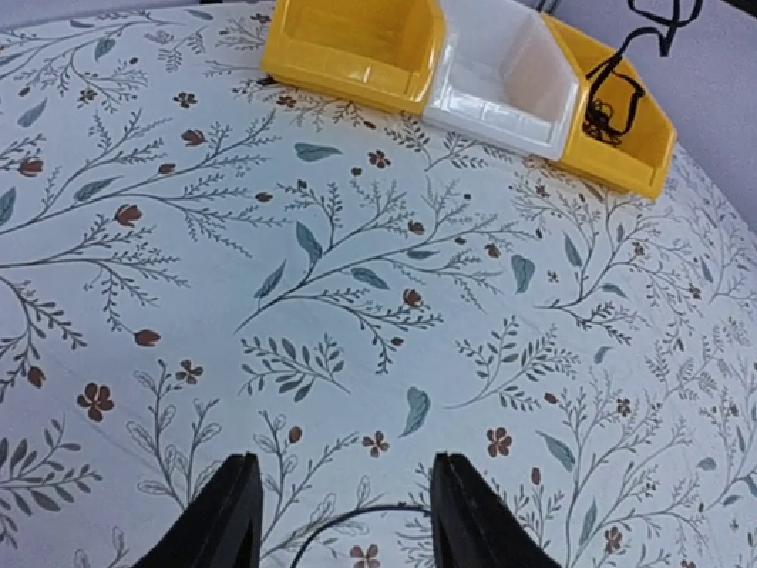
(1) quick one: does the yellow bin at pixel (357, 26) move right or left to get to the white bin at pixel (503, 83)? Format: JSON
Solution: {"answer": "right"}
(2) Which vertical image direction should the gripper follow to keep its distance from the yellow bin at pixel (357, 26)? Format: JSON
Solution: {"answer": "down"}
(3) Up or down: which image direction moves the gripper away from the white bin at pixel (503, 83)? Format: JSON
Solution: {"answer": "down"}
